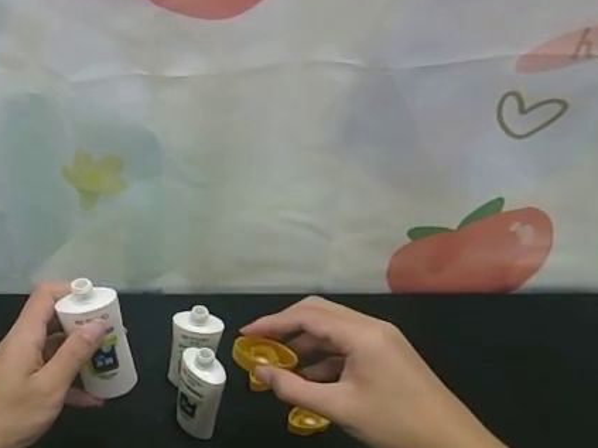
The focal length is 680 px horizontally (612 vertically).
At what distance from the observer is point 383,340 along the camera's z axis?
0.477m

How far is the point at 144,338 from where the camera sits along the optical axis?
2.258 feet

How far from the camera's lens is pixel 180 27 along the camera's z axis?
534mm

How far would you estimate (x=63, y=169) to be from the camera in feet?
1.995

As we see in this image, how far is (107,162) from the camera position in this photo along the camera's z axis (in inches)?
23.92

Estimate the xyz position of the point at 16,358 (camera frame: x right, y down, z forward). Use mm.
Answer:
(-175, 99, 415)

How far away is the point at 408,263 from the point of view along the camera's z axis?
783 mm

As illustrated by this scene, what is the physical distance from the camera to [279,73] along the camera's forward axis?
1.948 feet

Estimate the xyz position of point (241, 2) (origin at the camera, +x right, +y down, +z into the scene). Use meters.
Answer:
(-0.041, -0.189, 0.539)

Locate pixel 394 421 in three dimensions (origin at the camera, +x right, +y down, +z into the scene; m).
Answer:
(0.050, 0.128, 0.453)

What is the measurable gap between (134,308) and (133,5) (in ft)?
1.192

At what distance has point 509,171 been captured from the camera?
0.728m

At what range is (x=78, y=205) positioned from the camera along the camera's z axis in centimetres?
63.6
